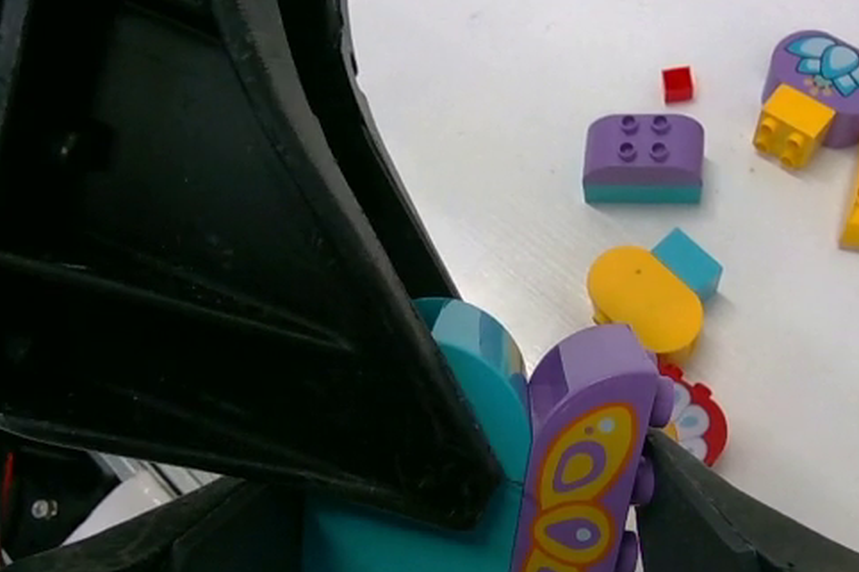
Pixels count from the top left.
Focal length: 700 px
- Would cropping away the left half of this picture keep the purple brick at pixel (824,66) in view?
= yes
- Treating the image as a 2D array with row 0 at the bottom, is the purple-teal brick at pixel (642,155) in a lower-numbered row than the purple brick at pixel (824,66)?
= yes
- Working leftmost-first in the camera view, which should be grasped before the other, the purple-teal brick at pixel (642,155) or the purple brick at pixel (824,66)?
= the purple-teal brick
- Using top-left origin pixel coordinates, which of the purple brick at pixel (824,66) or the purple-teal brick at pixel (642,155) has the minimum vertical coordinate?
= the purple brick
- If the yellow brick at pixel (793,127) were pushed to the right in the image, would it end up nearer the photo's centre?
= no
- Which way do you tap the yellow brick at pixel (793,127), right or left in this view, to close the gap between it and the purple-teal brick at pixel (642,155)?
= left
